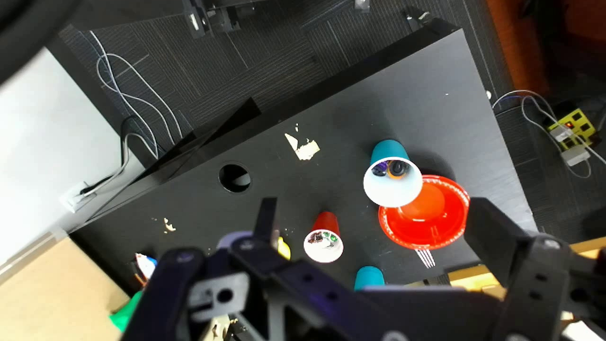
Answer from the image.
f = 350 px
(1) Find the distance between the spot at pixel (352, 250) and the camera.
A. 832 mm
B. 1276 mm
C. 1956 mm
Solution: A.
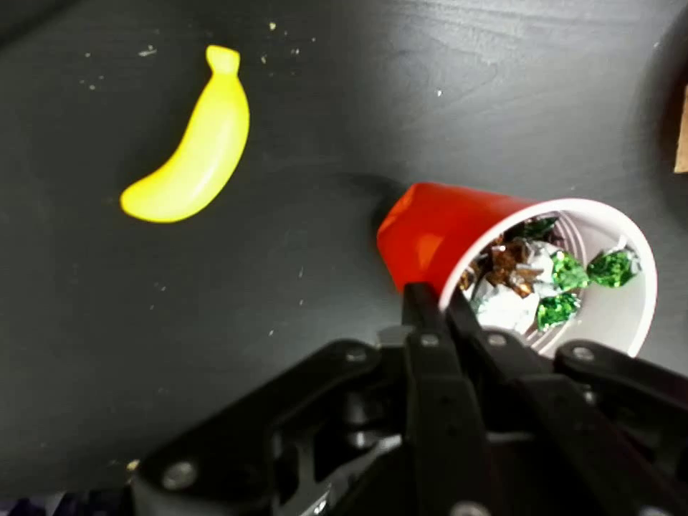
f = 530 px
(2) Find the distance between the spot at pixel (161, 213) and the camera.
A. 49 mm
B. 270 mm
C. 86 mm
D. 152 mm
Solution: B.
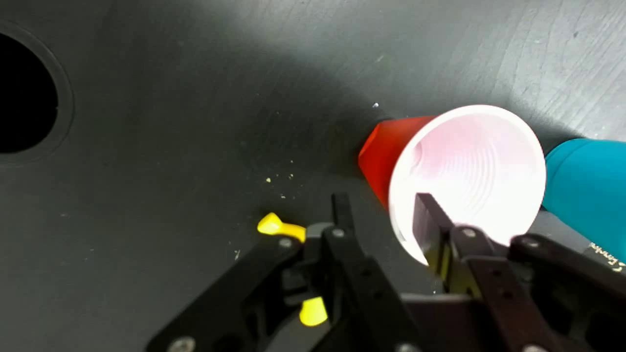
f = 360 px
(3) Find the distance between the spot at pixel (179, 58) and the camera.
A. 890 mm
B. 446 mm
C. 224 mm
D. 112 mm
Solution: C.
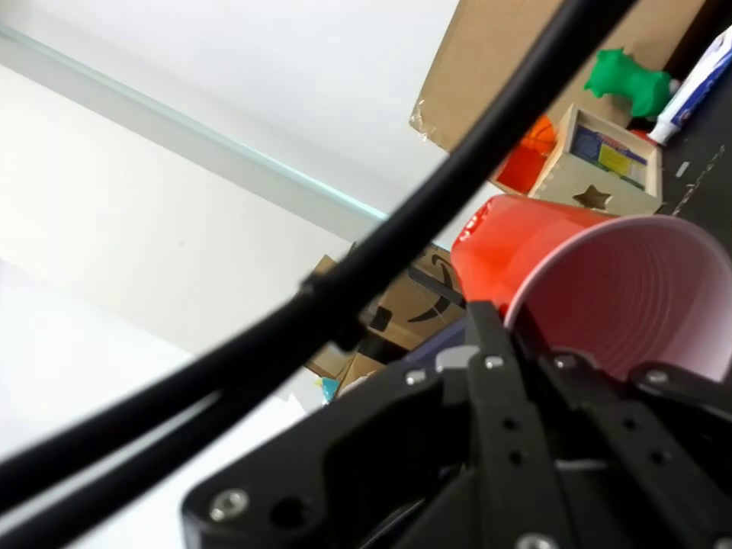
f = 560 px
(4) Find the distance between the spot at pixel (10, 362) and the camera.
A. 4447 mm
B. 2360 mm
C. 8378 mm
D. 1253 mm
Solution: B.
